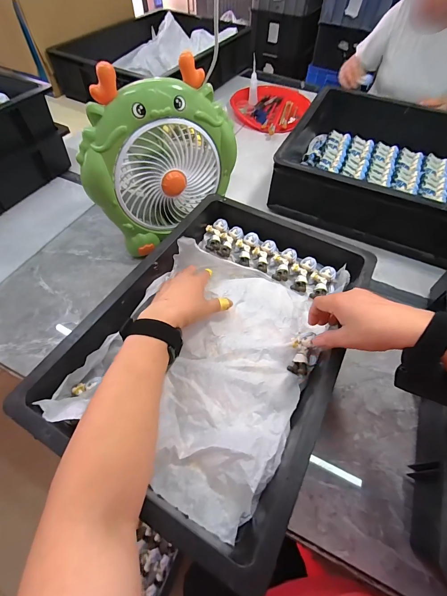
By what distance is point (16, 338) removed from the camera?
1.450ft

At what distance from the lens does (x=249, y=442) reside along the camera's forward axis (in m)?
0.323

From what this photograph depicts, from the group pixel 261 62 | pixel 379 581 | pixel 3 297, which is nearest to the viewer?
pixel 379 581

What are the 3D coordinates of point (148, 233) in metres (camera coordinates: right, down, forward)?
(-0.134, -0.115, 0.502)

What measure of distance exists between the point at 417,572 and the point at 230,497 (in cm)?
21.2

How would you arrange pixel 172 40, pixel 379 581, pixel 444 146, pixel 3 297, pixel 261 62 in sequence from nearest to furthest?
1. pixel 379 581
2. pixel 3 297
3. pixel 444 146
4. pixel 172 40
5. pixel 261 62

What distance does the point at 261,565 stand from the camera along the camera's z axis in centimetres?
24.0

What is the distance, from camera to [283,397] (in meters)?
0.370

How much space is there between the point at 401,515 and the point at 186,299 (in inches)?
14.26

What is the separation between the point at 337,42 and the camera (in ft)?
5.322

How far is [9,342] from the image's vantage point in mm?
437

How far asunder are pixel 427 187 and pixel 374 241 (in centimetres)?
21.4

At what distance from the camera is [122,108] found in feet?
1.210

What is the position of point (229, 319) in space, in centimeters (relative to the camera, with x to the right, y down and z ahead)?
(0.9, 3.3, 43.3)

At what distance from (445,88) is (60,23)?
1.241m

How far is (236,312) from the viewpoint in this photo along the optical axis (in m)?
0.440

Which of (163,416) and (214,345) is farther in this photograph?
(214,345)

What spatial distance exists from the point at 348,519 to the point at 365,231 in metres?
0.497

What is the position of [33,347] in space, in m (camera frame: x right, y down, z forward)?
(-0.298, 0.077, 0.442)

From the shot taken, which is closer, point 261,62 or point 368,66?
point 368,66

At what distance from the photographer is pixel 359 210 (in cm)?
56.2

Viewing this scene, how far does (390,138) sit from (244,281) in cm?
60.2
